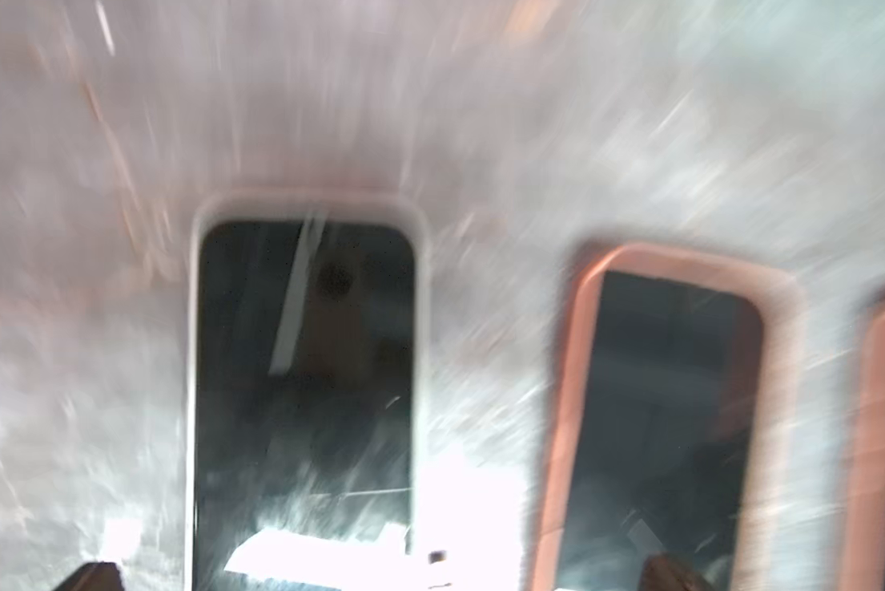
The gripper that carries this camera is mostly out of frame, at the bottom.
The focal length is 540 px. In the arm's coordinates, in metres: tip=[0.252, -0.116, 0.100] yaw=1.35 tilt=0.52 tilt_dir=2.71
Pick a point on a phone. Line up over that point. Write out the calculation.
Phone: at (303, 283)
Spot straight below the gripper: (351, 451)
Error right in the picture ≈ -0.016 m
Error up in the picture ≈ 0.052 m
Picture right, in the arm's axes = (cos(yaw), sin(yaw)) = (cos(1.35), sin(1.35)) = (0.219, 0.976)
Picture up, in the arm's axes = (-sin(yaw), cos(yaw)) = (-0.976, 0.219)
Move = error right · picture right + error up · picture up = -0.016 · (0.219, 0.976) + 0.052 · (-0.976, 0.219) = (-0.054, -0.004) m
Target = tip + move = (0.252, -0.116) + (-0.054, -0.004) = (0.198, -0.120) m
Distance to move = √((-0.054)² + (-0.004)²) = 0.054 m
Lined up to begin with (within 0.02 m)? 0.054 ≥ 0.02, so no
